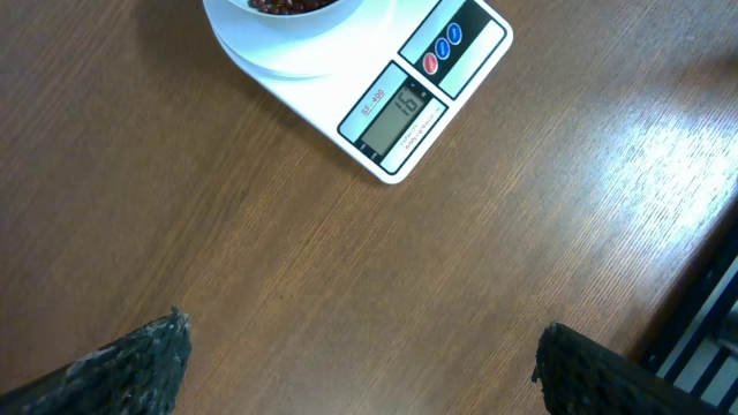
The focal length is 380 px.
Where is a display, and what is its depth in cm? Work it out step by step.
Position in the image: (406, 104)
Opposite edges: (371, 147), (414, 94)
Span in pixels = √((414 - 371)² + (147 - 94)²) = 68 px
Physical span ≈ 5.1 cm
Depth = focal length × physical span / span in pixels = 380 × 5.1 / 68 = 28.5 cm
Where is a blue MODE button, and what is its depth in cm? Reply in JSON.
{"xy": [454, 34], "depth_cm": 28.0}
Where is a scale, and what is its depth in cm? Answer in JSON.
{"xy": [377, 76], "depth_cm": 27.7}
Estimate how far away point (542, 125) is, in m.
0.294
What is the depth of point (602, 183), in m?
0.290
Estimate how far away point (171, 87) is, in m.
0.306
